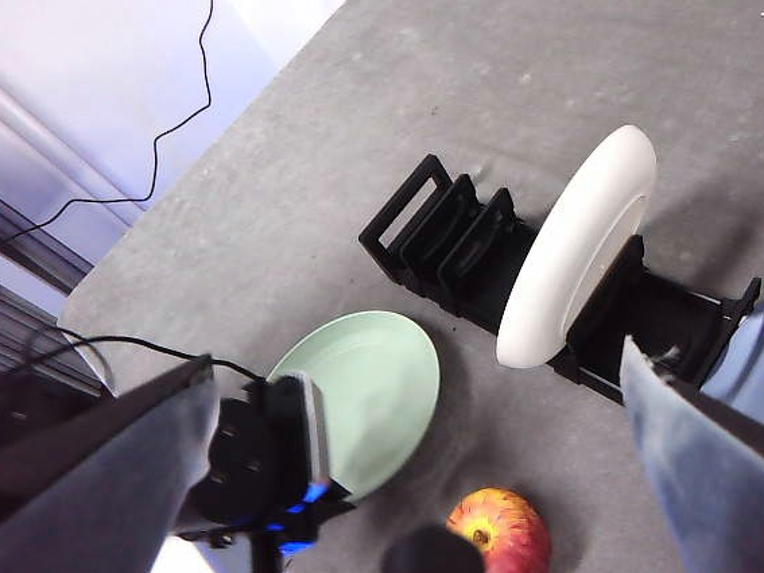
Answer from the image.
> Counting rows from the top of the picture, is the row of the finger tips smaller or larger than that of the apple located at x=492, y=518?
The row number is smaller for the finger tips.
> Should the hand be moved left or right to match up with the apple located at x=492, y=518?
Should be right.
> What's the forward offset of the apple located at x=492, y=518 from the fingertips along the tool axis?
0.206 meters ahead.
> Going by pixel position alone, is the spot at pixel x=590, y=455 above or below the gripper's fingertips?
The spot at pixel x=590, y=455 appears below the gripper's fingertips in the 2D image.
